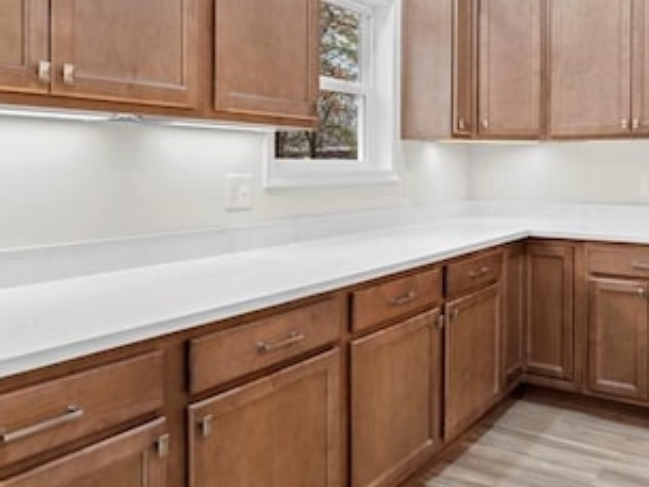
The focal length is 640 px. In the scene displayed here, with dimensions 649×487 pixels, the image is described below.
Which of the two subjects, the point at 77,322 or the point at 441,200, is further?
the point at 441,200

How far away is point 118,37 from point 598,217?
284 cm

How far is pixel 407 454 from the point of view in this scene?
7.93 ft

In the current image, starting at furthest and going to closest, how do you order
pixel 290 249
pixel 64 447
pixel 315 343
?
pixel 290 249, pixel 315 343, pixel 64 447

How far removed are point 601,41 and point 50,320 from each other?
2888 millimetres

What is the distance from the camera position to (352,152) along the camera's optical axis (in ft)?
10.7

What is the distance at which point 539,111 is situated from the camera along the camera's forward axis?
3320 mm

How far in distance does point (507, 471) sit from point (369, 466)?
2.57 ft

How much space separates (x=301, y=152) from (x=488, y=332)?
120 centimetres

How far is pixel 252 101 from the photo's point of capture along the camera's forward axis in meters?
2.07

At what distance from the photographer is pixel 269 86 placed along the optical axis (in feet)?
6.92

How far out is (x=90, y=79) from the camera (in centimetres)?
164

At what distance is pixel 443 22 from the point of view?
3188 mm

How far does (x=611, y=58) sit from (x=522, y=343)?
61.3 inches

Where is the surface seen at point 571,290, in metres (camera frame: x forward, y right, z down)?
(3.12, 1.24, 0.23)

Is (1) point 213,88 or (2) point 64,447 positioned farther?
(1) point 213,88

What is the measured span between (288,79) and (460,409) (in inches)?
61.4

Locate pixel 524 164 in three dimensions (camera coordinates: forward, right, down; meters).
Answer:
(3.79, 1.24, -0.49)

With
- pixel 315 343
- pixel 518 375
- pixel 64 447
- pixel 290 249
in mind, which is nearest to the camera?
pixel 64 447

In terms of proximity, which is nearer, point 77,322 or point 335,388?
point 77,322

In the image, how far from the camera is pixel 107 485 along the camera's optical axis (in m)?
1.43

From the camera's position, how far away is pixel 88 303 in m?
1.66

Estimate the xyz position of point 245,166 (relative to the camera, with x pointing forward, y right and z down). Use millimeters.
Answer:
(2509, -296, -307)
